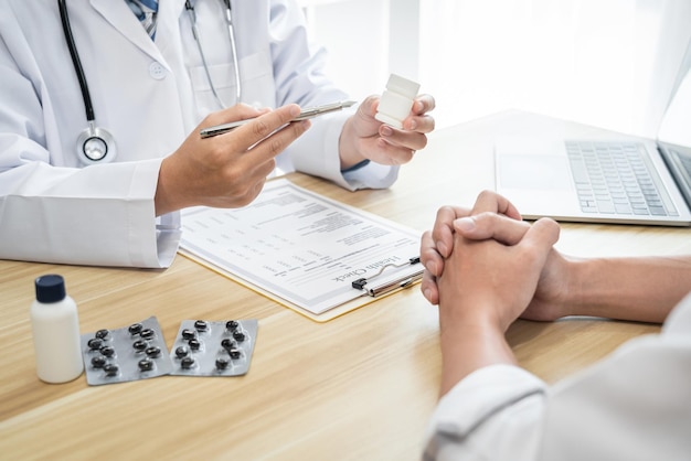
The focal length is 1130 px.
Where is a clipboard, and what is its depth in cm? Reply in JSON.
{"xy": [305, 249], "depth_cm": 99.1}
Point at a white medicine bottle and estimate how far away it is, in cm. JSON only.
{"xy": [55, 331], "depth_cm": 79.7}
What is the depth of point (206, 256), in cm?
98.4
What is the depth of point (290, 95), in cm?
129.0
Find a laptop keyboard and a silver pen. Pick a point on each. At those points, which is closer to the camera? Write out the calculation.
Laptop keyboard: pixel (617, 179), depth ≈ 113.6 cm
Silver pen: pixel (299, 117), depth ≈ 96.7 cm
Depths: 96.7 < 113.6
Answer: silver pen
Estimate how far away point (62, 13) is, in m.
1.09
